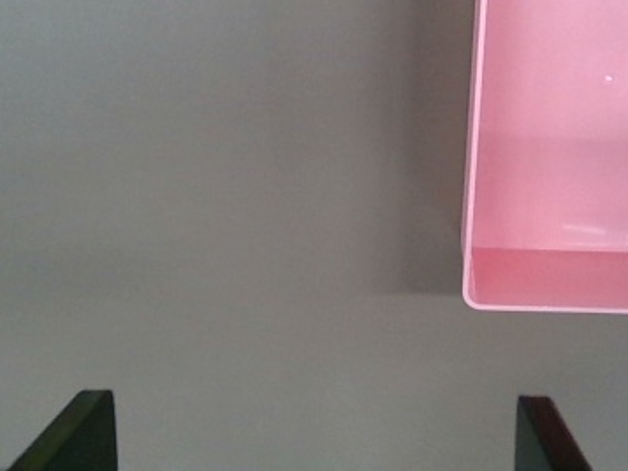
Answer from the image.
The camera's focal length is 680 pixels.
Along the gripper's pointing direction, the bin at (625, 280) lies ahead of the fingertips by 0.379 m.
With respect to the gripper tips, the lateral displacement of the bin at (625, 280) is 0.225 m to the right.
